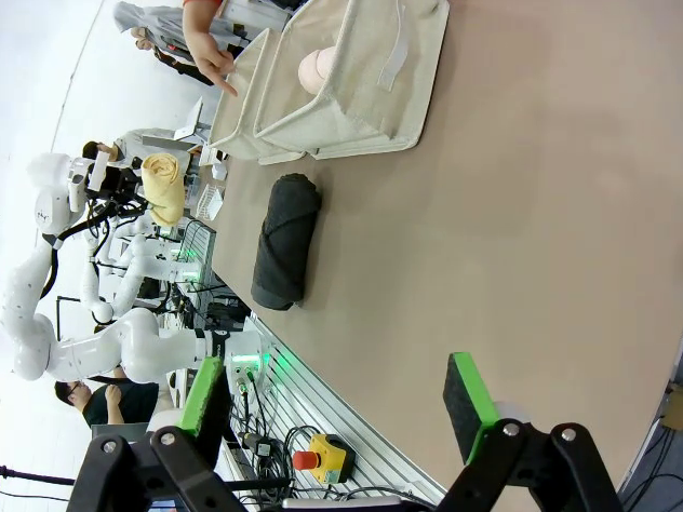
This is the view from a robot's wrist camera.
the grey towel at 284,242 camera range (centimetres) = 58.0
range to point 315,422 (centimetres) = 79.8
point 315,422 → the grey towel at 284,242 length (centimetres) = 44.1
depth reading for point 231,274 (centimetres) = 97.2
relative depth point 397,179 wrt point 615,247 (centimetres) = 22.9
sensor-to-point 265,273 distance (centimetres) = 58.8
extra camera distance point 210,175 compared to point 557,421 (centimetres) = 215.6
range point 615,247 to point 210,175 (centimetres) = 246.1
